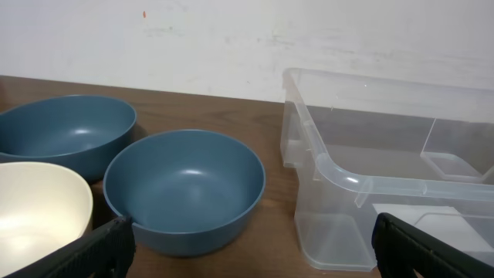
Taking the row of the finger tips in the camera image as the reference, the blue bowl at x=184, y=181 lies above it.
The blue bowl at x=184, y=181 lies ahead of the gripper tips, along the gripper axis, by 0.211 m.
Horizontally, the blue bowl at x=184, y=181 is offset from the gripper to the left.
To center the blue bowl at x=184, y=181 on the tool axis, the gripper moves 0.089 m to the left and 0.130 m down.
